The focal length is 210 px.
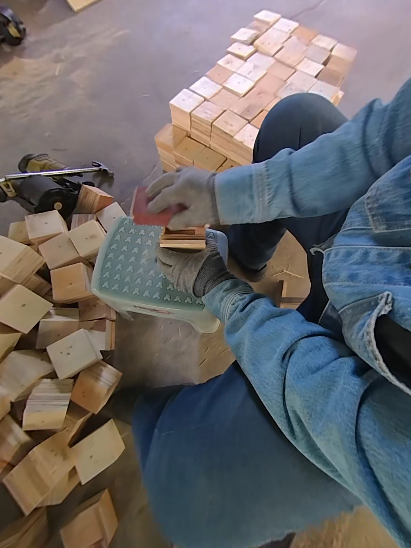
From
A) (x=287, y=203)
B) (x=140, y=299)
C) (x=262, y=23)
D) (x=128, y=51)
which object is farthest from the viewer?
(x=128, y=51)

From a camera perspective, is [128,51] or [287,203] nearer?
[287,203]

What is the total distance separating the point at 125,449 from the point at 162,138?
3.580ft

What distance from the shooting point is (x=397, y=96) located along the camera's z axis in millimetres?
241

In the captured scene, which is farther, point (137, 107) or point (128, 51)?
point (128, 51)

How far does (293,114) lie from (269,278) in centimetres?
52.2

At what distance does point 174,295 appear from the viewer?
0.478m

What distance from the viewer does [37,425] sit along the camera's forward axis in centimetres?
53.5

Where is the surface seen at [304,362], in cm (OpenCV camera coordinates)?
(10.8, 9.7, 23.0)

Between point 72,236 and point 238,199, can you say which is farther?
point 72,236

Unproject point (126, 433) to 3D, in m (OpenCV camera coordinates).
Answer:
(-0.258, 0.521, 0.685)

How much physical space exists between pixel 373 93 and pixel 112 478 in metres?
2.253

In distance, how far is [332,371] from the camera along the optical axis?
0.683ft

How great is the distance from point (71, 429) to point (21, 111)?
1456 millimetres

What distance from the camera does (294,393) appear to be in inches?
8.51

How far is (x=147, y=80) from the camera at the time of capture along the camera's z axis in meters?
1.160

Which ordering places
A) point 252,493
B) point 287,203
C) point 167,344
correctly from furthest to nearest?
point 167,344 > point 287,203 > point 252,493

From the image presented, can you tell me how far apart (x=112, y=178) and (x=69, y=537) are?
3.921ft

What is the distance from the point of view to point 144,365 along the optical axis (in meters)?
0.722

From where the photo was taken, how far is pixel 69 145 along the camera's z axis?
100.4 centimetres

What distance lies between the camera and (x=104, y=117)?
1041 mm

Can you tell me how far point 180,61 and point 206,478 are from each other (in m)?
1.777

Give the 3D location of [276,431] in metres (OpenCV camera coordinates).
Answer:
(0.078, 0.173, 0.231)
